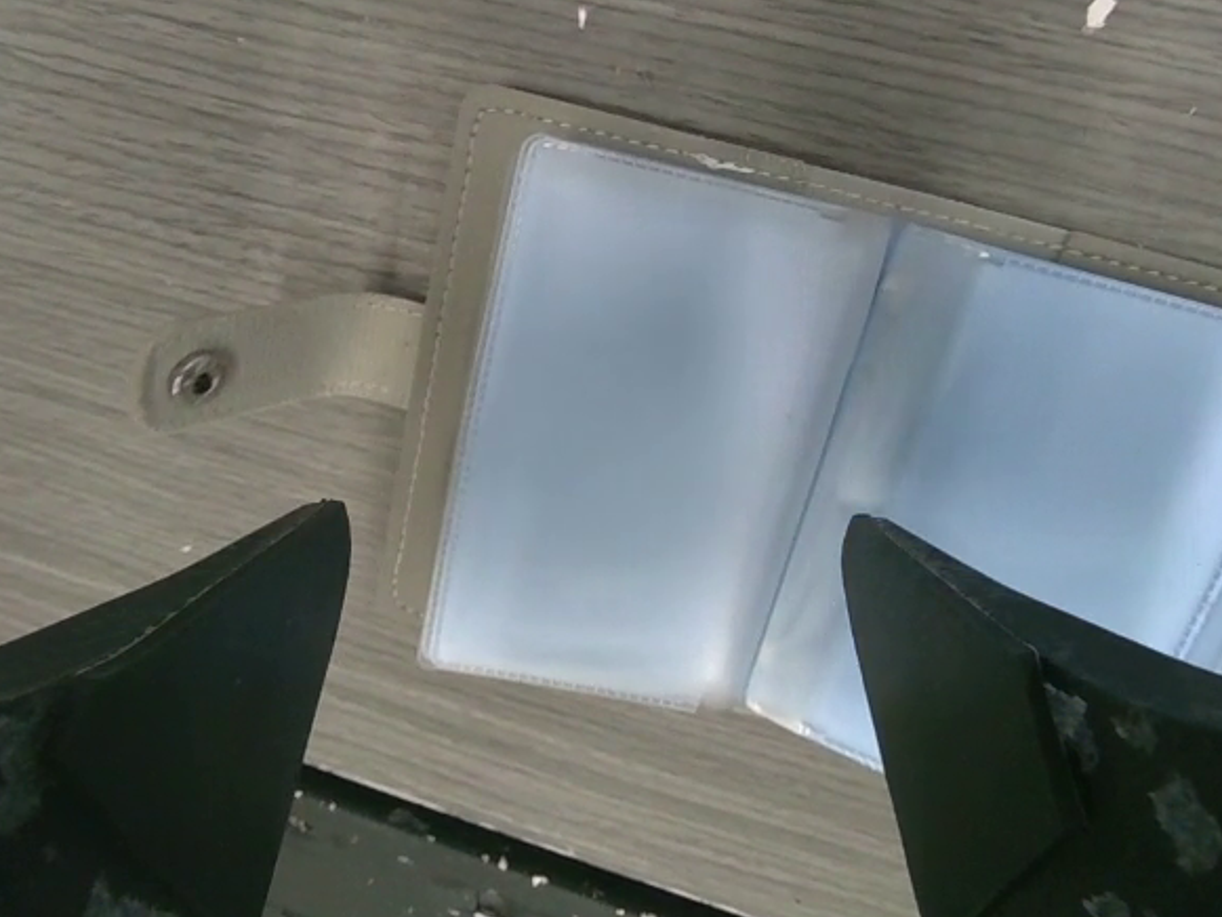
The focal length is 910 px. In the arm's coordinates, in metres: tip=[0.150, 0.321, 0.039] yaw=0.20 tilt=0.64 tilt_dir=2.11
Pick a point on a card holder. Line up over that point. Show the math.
Card holder: pixel (758, 345)
Going straight down, the gripper lands at: (606, 508)
Error right in the image: about 0.025 m
Error up in the image: about 0.030 m
Image right, in the arm's axes = (cos(yaw), sin(yaw)) = (cos(0.20), sin(0.20)) = (0.980, 0.199)
Image up, in the arm's axes = (-sin(yaw), cos(yaw)) = (-0.199, 0.980)
Move = error right * image right + error up * image up = 0.025 * (0.980, 0.199) + 0.030 * (-0.199, 0.980) = (0.019, 0.034) m
Goal = tip + move = (0.150, 0.321) + (0.019, 0.034) = (0.169, 0.355) m
Distance to move = sqrt(0.019^2 + 0.034^2) = 0.039 m
Lined up already (within 0.02 m)? 0.039 >= 0.02, so no
